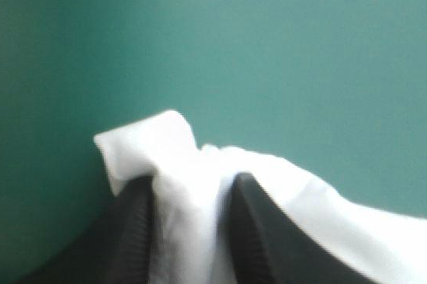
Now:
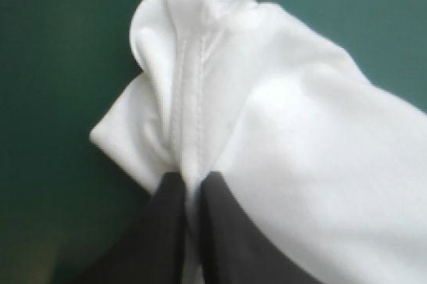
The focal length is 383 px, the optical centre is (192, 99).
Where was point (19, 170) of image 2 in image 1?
out of view
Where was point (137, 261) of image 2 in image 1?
on the gripper
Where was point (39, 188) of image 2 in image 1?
out of view
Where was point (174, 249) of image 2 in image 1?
on the gripper
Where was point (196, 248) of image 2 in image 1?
on the gripper
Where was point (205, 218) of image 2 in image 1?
on the gripper
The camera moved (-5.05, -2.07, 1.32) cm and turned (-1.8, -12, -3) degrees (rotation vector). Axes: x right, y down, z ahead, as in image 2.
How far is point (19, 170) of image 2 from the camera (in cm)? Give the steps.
In image 1: out of view, so can't triangulate
Depth by eye ≈ 13.3 cm
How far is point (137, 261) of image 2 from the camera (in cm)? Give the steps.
In image 1: it moves with the camera, so can't triangulate
Depth by eye ≈ 7.1 cm
